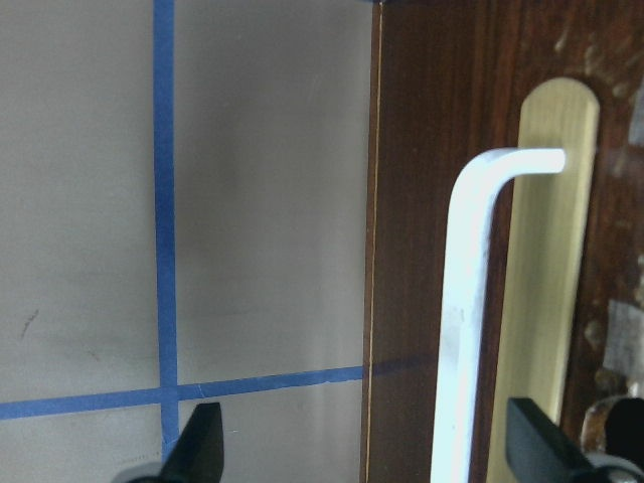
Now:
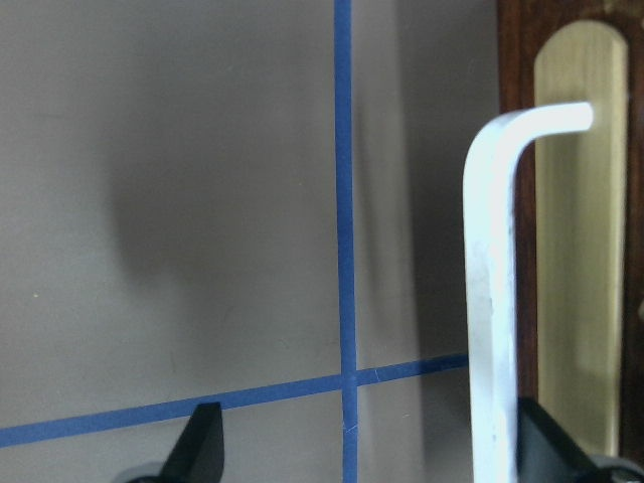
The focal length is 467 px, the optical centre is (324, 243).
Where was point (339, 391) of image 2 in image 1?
[158, 405]
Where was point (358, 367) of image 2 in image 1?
[180, 382]
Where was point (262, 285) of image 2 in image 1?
[68, 295]
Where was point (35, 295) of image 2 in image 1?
out of view
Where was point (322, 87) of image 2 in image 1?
[139, 95]
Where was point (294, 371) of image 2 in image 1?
[105, 383]
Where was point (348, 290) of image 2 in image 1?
[168, 305]
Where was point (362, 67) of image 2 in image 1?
[187, 78]
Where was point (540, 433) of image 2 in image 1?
on the gripper
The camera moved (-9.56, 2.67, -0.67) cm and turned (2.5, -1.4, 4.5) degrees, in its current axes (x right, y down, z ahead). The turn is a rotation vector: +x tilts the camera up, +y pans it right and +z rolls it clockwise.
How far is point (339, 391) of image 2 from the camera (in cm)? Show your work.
Match in image 1: (158, 405)
Lens distortion: small
Corrected for the turn = (158, 405) rotated by (-2.5, 1.4, -4.5) degrees = (182, 439)
Shift in x = 182 - 339 = -157 px
Pixels from centre = 182 - 324 = -142 px
Depth = (focal length * move right - pixels from centre * move ahead) / shift = (467 * (-9.56) - (-142) * (-0.67)) / (-157) = (-4464.52 - 95.14) / (-157) = -4559.66 / (-157) = 29.0 cm
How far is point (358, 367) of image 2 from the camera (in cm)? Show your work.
Match in image 1: (180, 382)
Lens distortion: small
Corrected for the turn = (180, 382) rotated by (-2.5, 1.4, -4.5) degrees = (203, 414)
Shift in x = 203 - 358 = -155 px
Pixels from centre = 203 - 324 = -121 px
Depth = (focal length * move right - pixels from centre * move ahead) / shift = (467 * (-9.56) - (-121) * (-0.67)) / (-155) = (-4464.52 - 81.07) / (-155) = -4545.59 / (-155) = 29.3 cm
